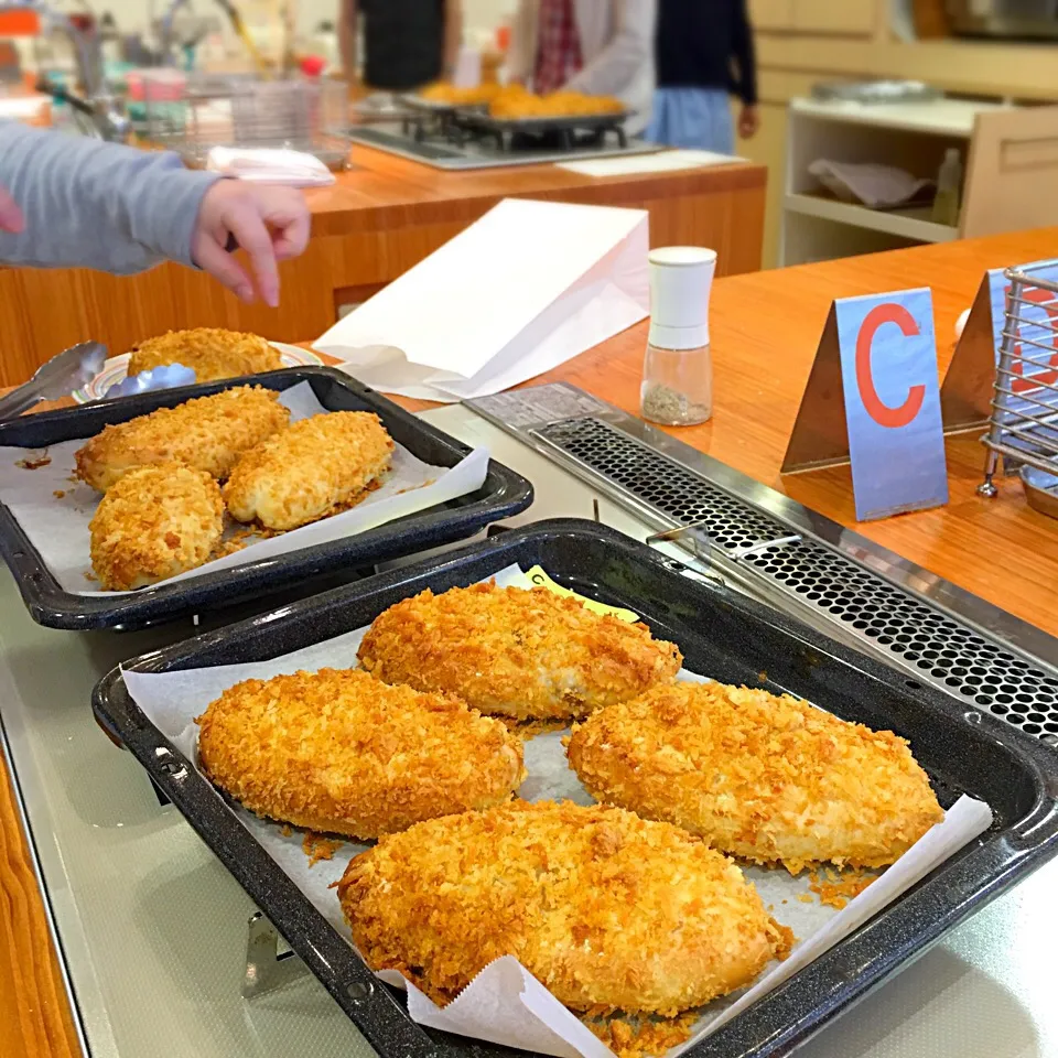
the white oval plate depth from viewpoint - 1.3 meters
